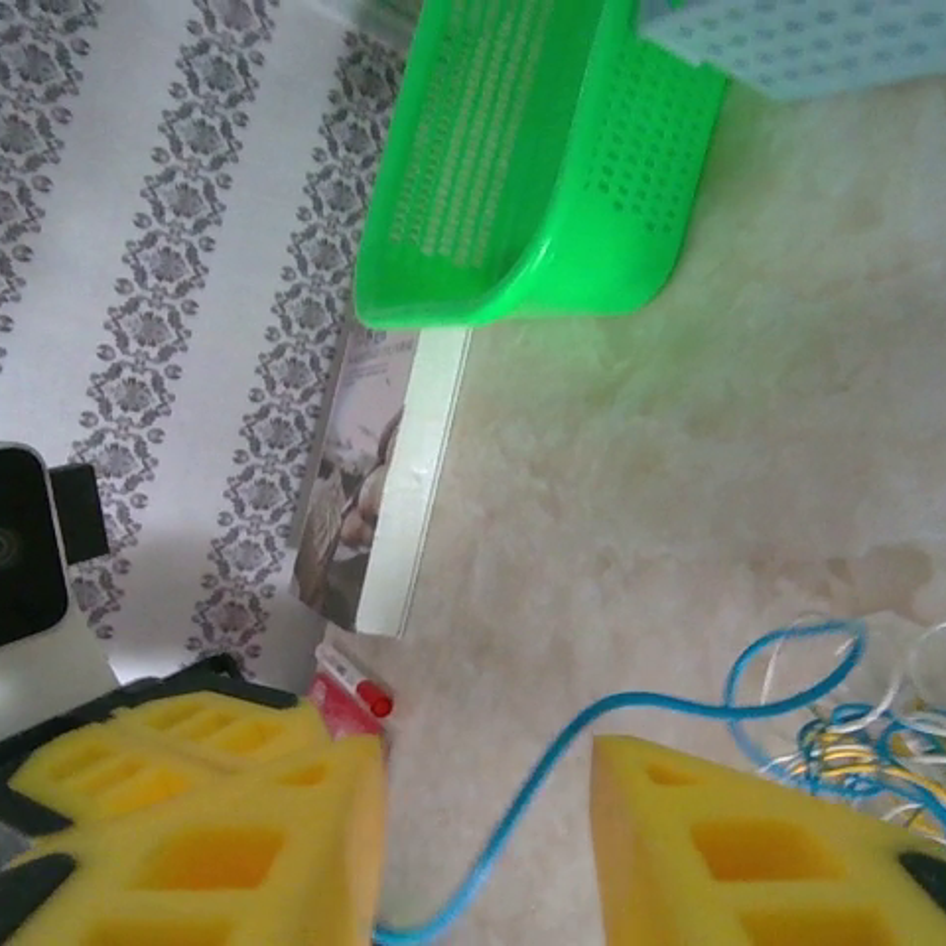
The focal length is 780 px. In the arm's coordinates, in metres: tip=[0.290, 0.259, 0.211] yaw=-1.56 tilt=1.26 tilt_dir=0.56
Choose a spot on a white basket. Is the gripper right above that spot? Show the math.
White basket: at (787, 48)
Where the gripper would land: right of the picture
Offset right in the picture ≈ -0.009 m
Offset up in the picture ≈ 0.277 m
Picture right, in the arm's axes = (cos(yaw), sin(yaw)) = (cos(-1.56), sin(-1.56)) = (0.011, -1.000)
Picture up, in the arm's axes = (-sin(yaw), cos(yaw)) = (1.000, 0.011)
Move = offset right × picture right + offset up × picture up = -0.009 × (0.011, -1.000) + 0.277 × (1.000, 0.011) = (0.277, 0.012) m
Target = tip + move = (0.290, 0.259) + (0.277, 0.012) = (0.567, 0.271) m
Distance to move = √(0.277² + 0.012²) = 0.277 m
Lined up (within 0.02 m)? 0.277 ≥ 0.02, so no
